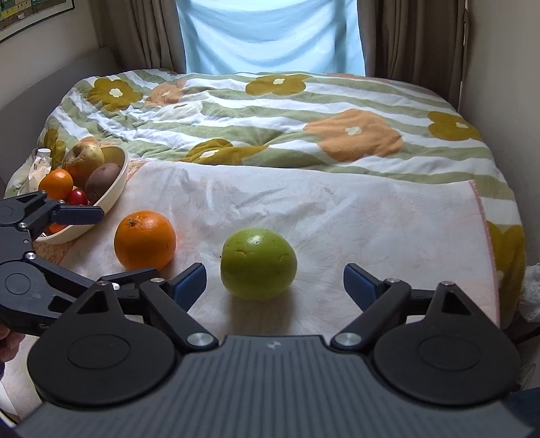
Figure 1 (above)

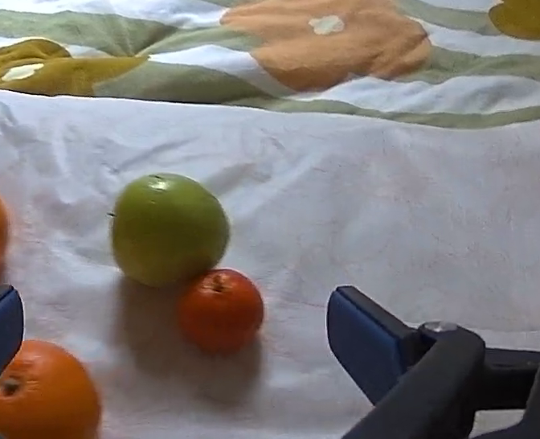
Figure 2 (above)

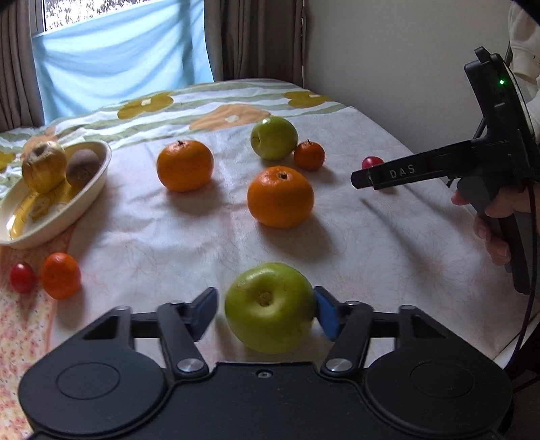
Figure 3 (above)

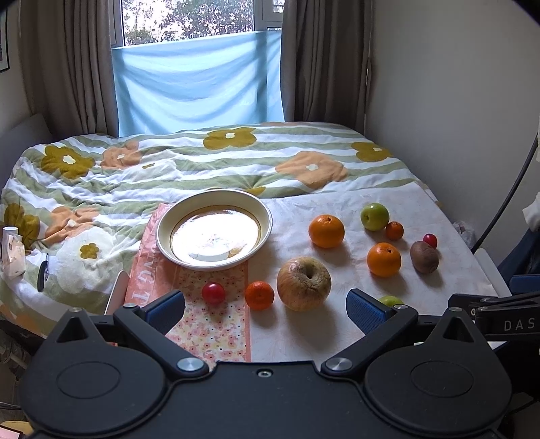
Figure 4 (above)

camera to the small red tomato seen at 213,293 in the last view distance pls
approximately 33.0 cm

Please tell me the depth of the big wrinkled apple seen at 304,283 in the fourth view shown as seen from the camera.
approximately 29.7 cm

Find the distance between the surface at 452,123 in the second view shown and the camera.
approximately 66.7 cm

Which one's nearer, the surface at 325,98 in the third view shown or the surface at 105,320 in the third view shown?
the surface at 105,320 in the third view shown

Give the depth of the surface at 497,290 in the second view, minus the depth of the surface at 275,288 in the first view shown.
12.0 cm

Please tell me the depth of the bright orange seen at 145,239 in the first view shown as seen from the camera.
approximately 18.8 cm

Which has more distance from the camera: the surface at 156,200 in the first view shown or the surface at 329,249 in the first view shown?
the surface at 156,200 in the first view shown

